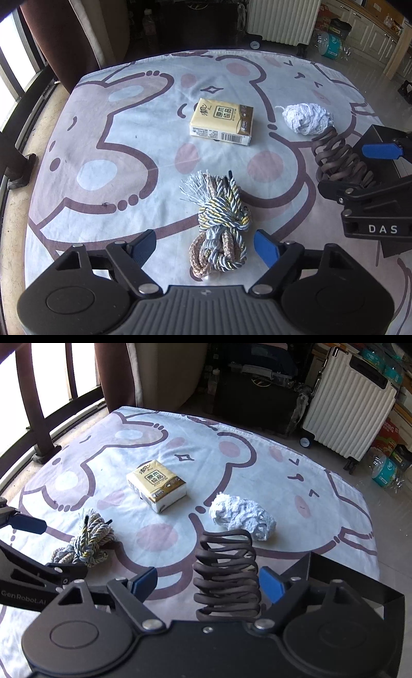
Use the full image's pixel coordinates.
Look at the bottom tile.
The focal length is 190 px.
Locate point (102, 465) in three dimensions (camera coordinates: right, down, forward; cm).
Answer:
(-19.0, -9.9, 29.1)

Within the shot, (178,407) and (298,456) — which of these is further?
(178,407)

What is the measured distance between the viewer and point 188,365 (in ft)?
1.913

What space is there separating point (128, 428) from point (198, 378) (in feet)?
2.041

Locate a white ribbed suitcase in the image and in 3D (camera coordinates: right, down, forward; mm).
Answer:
(345, 402), at (571, -503, 537)

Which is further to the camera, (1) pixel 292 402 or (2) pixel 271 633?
(1) pixel 292 402

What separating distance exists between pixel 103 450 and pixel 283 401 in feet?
2.296

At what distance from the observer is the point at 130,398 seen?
42.8 cm

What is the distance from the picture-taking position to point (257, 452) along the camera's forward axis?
14.17 inches

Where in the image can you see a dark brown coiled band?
(227, 575)

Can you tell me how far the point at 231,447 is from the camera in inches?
14.09

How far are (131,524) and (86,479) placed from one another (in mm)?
134

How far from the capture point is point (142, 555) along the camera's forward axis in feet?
0.695

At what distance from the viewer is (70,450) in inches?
12.42

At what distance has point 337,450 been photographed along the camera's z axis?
0.717 metres

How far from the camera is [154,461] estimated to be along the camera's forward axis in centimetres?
27.0

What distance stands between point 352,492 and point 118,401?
2.193 feet

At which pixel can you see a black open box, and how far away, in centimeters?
(360, 582), 16.9 centimeters

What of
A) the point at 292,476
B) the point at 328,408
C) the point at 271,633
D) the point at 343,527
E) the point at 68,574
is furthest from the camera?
the point at 328,408

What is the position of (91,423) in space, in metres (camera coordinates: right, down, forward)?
(-0.399, -0.331, 0.494)
